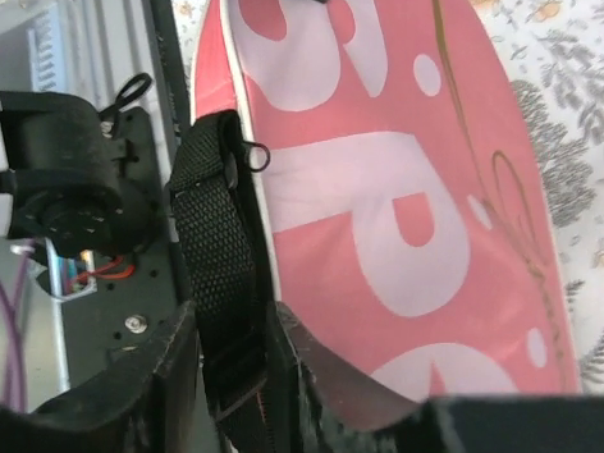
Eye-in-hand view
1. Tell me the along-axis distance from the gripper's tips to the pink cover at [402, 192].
6.1 cm
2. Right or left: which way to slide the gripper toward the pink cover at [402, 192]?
Right
